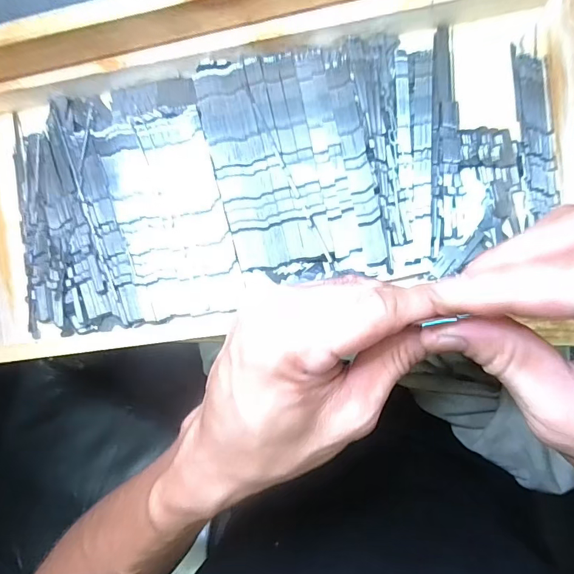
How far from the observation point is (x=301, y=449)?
0.168m

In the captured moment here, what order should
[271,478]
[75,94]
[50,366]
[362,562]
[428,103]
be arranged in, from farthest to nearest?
[50,366]
[75,94]
[428,103]
[362,562]
[271,478]

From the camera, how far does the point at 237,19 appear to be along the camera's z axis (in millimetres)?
287

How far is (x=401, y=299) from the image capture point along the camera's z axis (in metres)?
0.163

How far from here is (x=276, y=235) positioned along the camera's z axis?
0.983 ft

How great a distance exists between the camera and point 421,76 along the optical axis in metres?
0.295

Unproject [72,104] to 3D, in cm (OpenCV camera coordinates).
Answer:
(-15.5, -13.0, 33.6)

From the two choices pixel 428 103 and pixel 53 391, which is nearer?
pixel 428 103

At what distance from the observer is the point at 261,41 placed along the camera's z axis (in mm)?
300

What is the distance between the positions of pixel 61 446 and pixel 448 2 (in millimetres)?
837

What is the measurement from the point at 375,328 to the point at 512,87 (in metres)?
0.232

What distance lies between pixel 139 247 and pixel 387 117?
194mm

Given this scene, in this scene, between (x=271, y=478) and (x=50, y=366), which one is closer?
(x=271, y=478)

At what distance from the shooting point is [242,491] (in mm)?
188

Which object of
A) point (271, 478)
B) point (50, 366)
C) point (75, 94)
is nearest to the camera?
point (271, 478)

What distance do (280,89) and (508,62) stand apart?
0.154m

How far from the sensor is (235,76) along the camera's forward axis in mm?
314

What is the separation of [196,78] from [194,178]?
6.7 centimetres

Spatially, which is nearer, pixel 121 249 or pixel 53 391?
pixel 121 249

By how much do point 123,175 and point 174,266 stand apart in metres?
0.074

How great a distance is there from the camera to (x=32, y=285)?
33.1 centimetres

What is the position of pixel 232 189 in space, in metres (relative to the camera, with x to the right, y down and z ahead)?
(-0.037, -0.066, 0.308)

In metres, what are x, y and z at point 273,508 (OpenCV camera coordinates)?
(-0.011, 0.182, 0.324)
